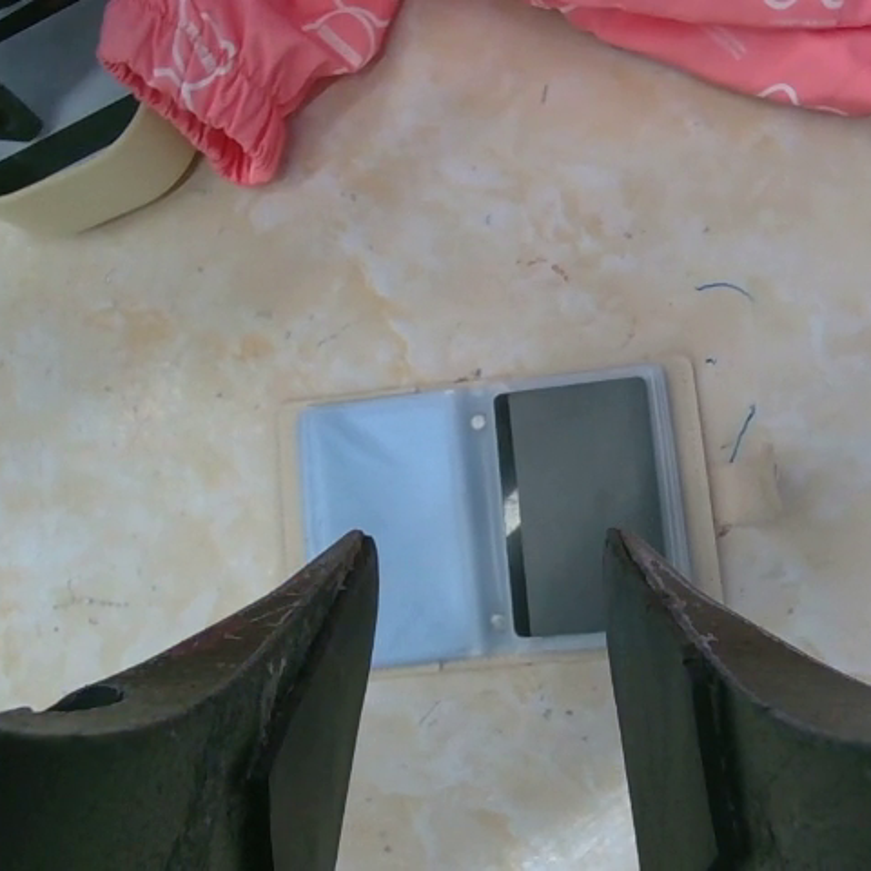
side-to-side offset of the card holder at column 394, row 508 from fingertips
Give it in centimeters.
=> left: 3.8 centimeters
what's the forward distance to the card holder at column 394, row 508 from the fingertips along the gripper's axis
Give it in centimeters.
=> around 8.4 centimeters
